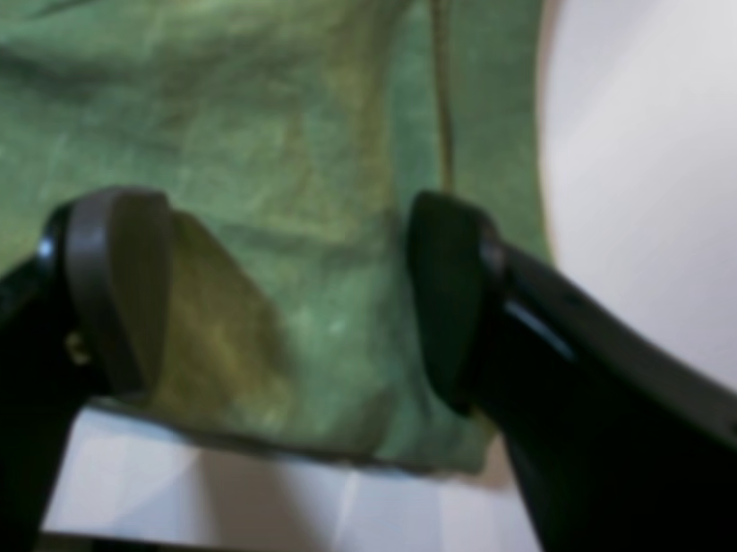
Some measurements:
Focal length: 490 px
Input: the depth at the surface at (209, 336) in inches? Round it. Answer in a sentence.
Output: The camera is separated from the surface at (209, 336) by 4 inches.
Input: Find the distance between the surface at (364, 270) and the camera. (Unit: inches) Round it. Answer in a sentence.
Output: In camera coordinates, the surface at (364, 270) has a depth of 4 inches.
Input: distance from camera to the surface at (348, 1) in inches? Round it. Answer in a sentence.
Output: The scene depth at the surface at (348, 1) is 4 inches.
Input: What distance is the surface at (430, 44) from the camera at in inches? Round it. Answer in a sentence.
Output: From the viewpoint of this photo, the surface at (430, 44) is 4 inches away.
